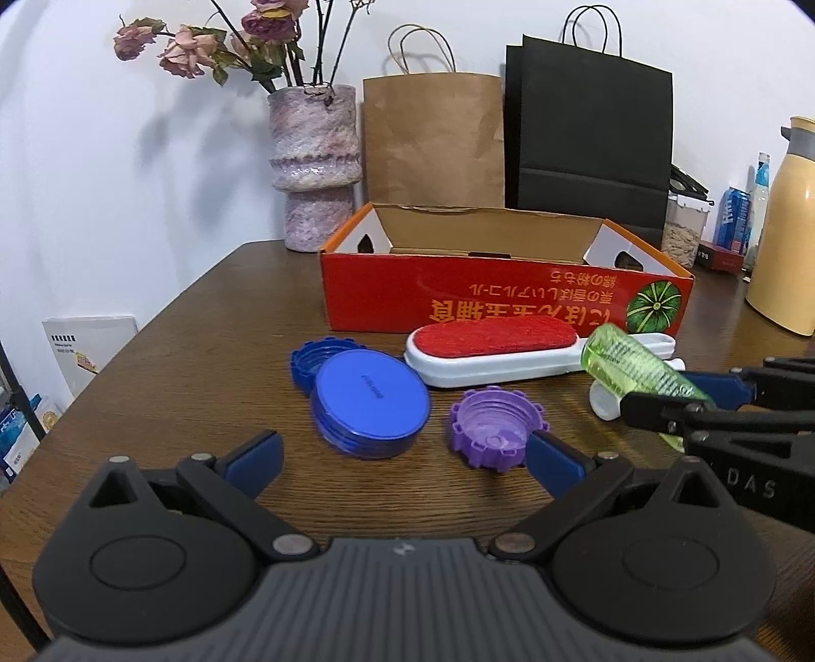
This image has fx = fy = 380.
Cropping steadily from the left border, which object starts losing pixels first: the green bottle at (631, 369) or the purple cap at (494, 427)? the purple cap
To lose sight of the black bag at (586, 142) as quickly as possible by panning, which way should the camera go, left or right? left
